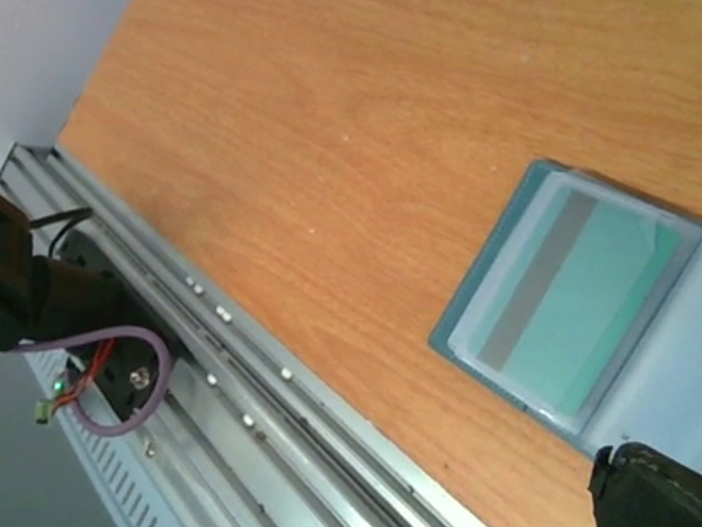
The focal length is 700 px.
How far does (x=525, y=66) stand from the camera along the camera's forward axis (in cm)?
36.3

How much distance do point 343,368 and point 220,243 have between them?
5.58 inches

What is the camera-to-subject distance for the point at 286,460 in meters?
0.39

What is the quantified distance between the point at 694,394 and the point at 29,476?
0.48 metres

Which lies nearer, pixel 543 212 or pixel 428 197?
pixel 543 212

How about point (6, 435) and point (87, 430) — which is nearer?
point (87, 430)

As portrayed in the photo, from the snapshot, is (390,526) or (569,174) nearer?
(569,174)

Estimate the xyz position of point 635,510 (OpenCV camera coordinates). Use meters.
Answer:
(0.034, 0.029, 0.089)

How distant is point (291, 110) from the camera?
464mm

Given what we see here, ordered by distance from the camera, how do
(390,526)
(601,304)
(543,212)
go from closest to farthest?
(601,304), (543,212), (390,526)

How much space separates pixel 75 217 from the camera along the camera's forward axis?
55.5 centimetres

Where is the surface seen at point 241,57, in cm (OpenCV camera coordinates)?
(-8.2, -15.6, 51.6)

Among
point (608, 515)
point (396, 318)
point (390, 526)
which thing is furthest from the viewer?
point (396, 318)

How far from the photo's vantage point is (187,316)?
1.566 feet

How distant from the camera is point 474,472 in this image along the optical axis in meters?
0.32

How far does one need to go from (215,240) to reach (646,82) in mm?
280

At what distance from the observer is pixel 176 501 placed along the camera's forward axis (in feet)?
1.40

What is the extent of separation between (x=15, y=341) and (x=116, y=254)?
0.12m

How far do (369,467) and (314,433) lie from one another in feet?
0.14

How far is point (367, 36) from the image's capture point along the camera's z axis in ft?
1.44

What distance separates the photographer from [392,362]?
1.194ft

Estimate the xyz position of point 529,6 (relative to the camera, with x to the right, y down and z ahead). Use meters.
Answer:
(0.093, -0.135, 0.371)

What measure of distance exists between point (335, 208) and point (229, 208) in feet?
0.32
